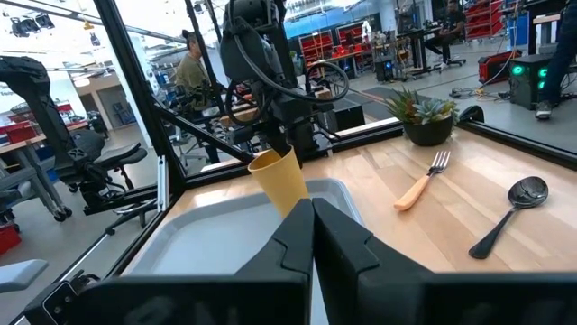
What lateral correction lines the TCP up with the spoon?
right: 31.0 centimetres
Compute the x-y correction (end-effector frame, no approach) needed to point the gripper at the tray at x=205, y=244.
left: 15.6 centimetres / down: 25.7 centimetres
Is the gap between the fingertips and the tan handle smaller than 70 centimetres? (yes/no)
yes
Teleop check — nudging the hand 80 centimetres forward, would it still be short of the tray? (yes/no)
no
